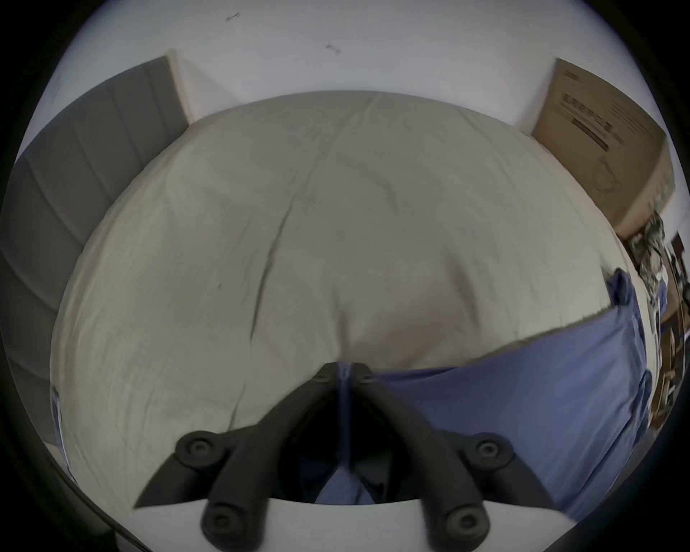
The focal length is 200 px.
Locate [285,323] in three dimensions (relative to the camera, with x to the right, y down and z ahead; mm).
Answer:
(-37, 29, 123)

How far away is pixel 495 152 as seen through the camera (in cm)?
27.6

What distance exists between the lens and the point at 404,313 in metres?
0.126

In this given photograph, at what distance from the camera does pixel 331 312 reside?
126 mm

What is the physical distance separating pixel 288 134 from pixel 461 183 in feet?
0.891

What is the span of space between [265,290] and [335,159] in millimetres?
177

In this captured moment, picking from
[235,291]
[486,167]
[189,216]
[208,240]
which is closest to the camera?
[235,291]

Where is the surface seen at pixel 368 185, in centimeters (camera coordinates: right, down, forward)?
(2.3, -9.1, 19.1)

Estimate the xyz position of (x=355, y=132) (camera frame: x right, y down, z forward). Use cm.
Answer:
(1.5, -22.6, 26.8)

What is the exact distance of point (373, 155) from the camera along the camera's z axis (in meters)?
0.226

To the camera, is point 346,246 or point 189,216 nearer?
point 346,246

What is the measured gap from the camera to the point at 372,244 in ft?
0.501

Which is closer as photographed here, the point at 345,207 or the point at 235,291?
the point at 235,291

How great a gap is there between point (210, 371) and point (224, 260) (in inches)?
3.40

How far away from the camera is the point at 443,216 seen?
0.170m

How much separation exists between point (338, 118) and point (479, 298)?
38.0cm

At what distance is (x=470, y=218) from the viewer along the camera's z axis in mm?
171

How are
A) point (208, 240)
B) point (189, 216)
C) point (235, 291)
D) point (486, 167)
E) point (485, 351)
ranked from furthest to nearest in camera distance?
point (486, 167) > point (189, 216) > point (208, 240) > point (235, 291) > point (485, 351)

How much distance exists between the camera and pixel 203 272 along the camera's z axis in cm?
14.2

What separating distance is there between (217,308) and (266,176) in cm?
15.8

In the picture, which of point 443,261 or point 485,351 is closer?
point 485,351

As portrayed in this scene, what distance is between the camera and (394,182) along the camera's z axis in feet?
0.637

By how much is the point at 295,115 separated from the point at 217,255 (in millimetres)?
375
